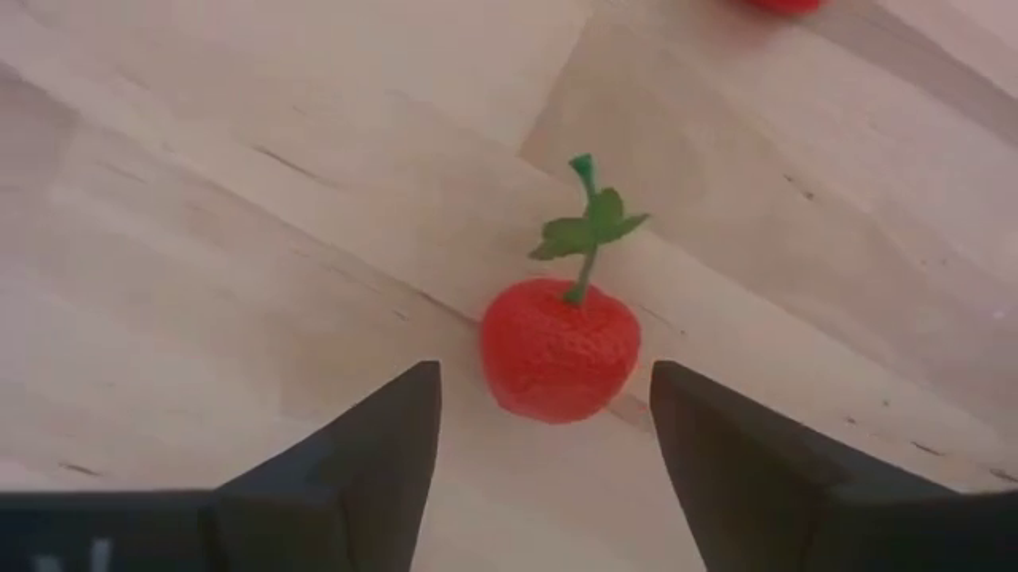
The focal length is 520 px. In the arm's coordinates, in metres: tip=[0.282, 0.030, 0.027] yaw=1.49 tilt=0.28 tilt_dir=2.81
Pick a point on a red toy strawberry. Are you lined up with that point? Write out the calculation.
Red toy strawberry: at (560, 332)
Spot straight below the gripper: (543, 359)
Offset right in the picture ≈ 0.004 m
Offset up in the picture ≈ 0.007 m
Picture right, in the arm's axes = (cos(yaw), sin(yaw)) = (cos(1.49), sin(1.49)) = (0.081, 0.997)
Picture up, in the arm's axes = (-sin(yaw), cos(yaw)) = (-0.997, 0.081)
Move = offset right * picture right + offset up * picture up = 0.004 * (0.081, 0.997) + 0.007 * (-0.997, 0.081) = (-0.007, 0.005) m
Target = tip + move = (0.282, 0.030) + (-0.007, 0.005) = (0.275, 0.035) m
Length of the move = sqrt((-0.007)^2 + 0.005^2) = 0.009 m
Lined up (within 0.02 m)? 0.009 < 0.02, so yes
